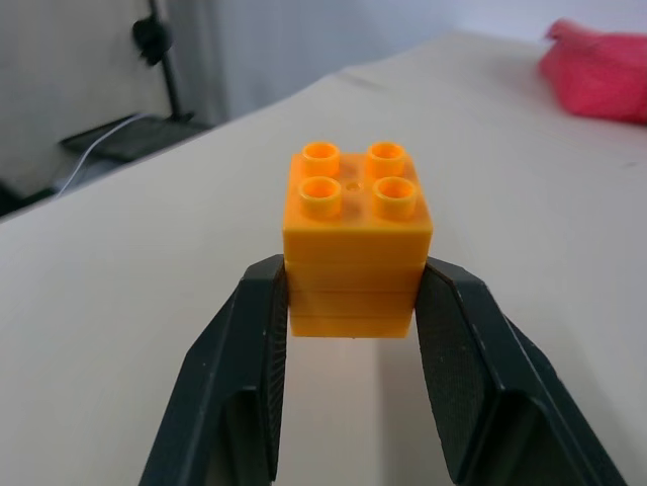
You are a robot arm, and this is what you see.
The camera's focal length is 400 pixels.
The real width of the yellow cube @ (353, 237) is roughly 3.1 centimeters.
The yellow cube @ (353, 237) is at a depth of 8.4 centimeters.
